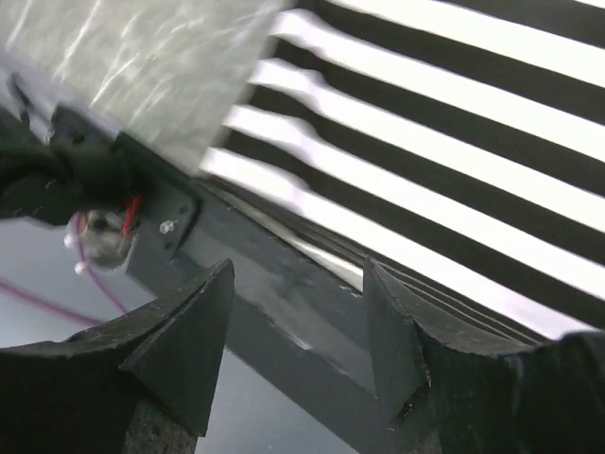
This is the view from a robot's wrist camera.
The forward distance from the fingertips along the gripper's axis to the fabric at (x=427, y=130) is 0.137 m.
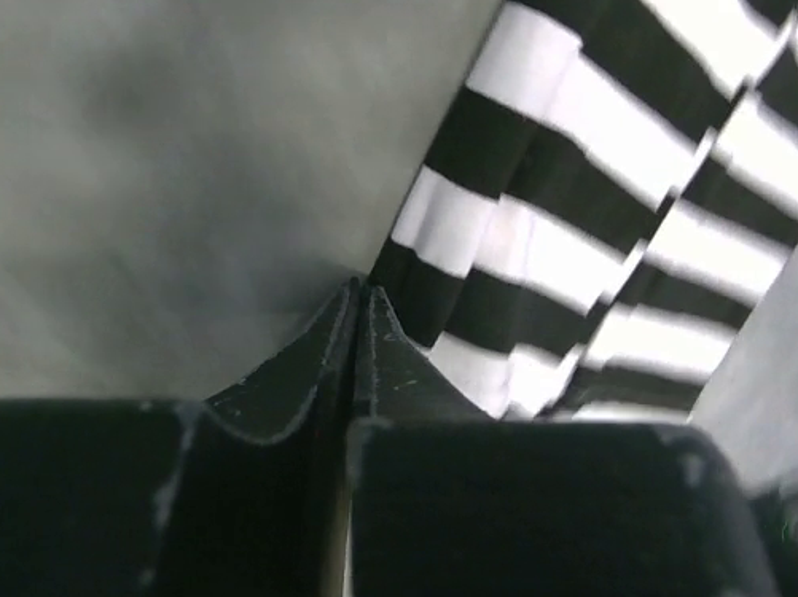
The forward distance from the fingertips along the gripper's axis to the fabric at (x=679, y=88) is 0.055 m.
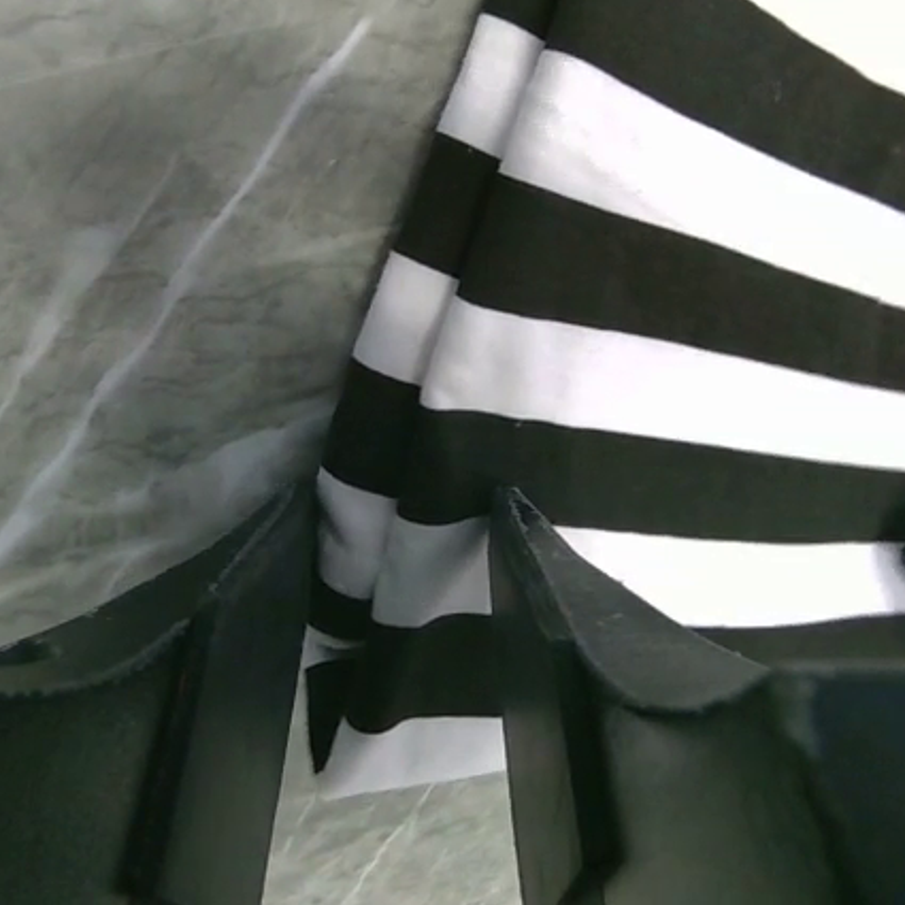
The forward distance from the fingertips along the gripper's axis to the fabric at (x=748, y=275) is 0.038 m.
